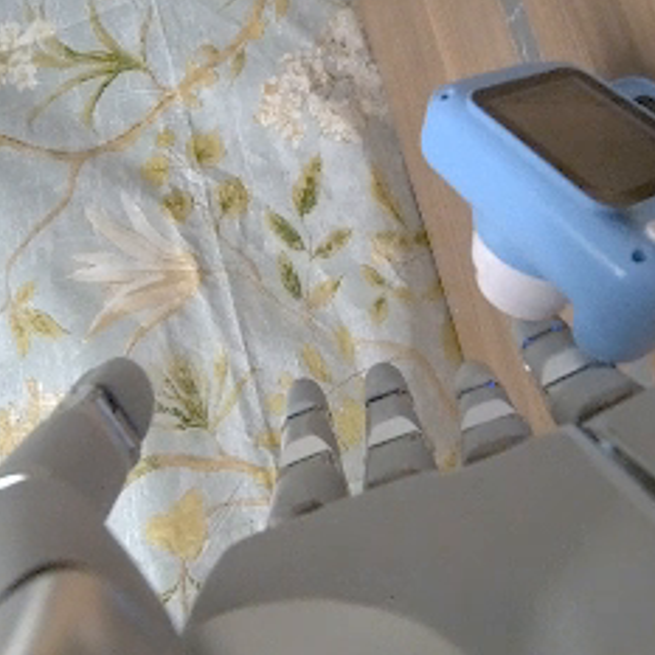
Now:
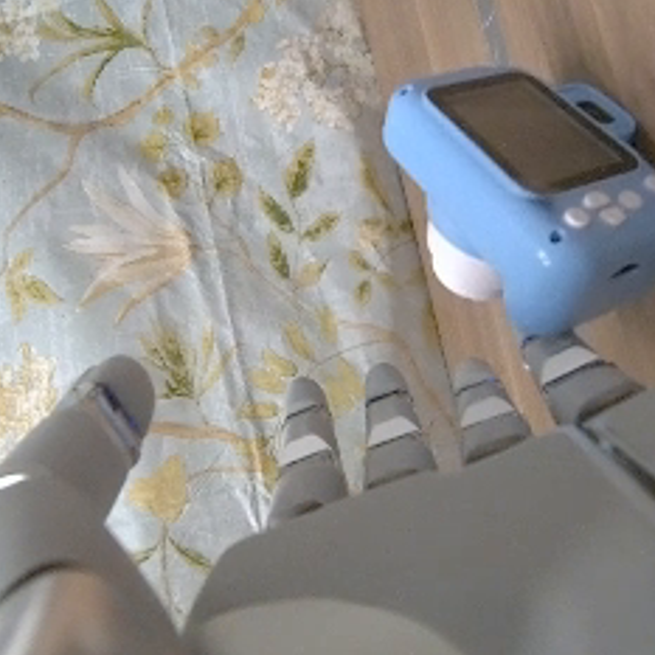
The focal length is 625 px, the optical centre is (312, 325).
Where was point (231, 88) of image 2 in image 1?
[234, 106]
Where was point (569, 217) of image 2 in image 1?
[652, 232]
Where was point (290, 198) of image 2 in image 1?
[299, 215]
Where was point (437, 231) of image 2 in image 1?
[485, 248]
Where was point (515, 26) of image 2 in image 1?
[547, 18]
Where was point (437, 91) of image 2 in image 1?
[481, 94]
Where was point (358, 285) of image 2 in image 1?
[374, 301]
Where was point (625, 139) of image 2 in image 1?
out of view
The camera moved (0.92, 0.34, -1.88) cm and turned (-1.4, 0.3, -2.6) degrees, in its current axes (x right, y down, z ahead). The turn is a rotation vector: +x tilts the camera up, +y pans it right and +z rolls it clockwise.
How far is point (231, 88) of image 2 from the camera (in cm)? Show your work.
In image 1: (234, 106)
Lens distortion: small, but non-square pixels can throw off triangulation
Estimated depth ≈ 53.5 cm
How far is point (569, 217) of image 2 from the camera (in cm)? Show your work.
In image 1: (652, 232)
Lens distortion: small, but non-square pixels can throw off triangulation
Estimated depth ≈ 14.7 cm
